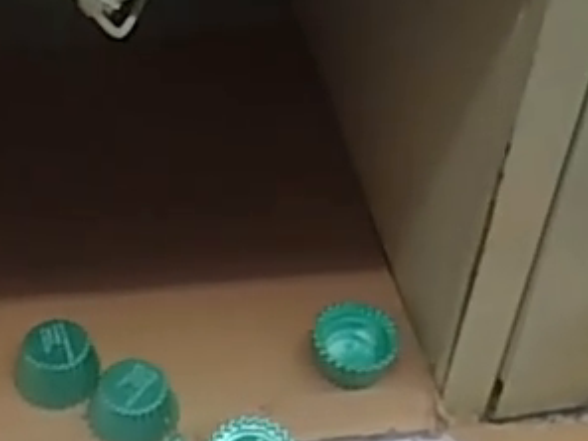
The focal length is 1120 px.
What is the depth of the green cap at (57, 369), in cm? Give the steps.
Edges: (57, 318), (57, 409)
Actual size ~ 3.4 cm
Size in pixels = 409 - 318 = 91 px
Depth = focal length * actual size / size in pixels = 1120 * 3.4 / 91 = 41.8 cm
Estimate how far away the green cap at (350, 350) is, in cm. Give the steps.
Edges: (311, 343), (399, 343)
Actual size ~ 3.4 cm
Size in pixels = 399 - 311 = 88 px
Depth = focal length * actual size / size in pixels = 1120 * 3.4 / 88 = 43.3 cm
